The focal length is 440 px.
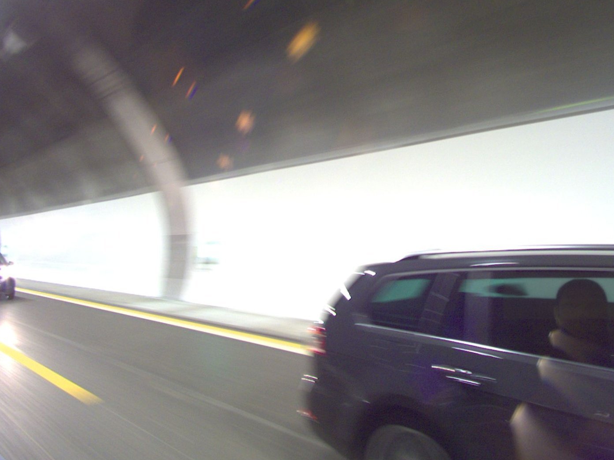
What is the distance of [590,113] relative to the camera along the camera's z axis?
5.18m

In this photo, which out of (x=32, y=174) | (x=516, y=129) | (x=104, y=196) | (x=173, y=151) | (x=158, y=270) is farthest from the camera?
(x=32, y=174)

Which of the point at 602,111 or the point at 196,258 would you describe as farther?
the point at 196,258

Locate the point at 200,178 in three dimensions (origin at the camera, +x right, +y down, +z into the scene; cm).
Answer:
(-266, -126, 1130)

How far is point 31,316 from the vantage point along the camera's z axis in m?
9.74

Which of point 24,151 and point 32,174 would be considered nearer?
point 24,151

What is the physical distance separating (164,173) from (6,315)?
4838 millimetres

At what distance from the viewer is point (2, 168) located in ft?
67.0

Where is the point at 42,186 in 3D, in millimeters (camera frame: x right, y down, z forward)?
(-10807, -1732, 18945)

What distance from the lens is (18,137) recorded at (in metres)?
17.0

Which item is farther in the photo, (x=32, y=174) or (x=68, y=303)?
(x=32, y=174)

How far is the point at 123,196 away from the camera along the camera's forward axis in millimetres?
14665

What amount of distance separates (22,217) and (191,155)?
52.5ft

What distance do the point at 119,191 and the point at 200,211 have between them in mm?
4418

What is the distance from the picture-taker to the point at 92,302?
38.9ft

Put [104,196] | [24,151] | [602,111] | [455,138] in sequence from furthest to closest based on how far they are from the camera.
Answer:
[24,151], [104,196], [455,138], [602,111]

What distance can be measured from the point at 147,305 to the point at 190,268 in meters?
1.69

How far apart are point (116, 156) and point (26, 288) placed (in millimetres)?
6841

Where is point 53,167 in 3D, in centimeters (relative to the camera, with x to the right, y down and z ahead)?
(-929, -223, 1700)

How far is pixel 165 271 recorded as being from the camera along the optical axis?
1307 cm

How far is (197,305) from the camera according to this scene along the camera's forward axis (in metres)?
10.6

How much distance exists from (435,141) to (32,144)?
1556cm

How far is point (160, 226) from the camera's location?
13346 millimetres
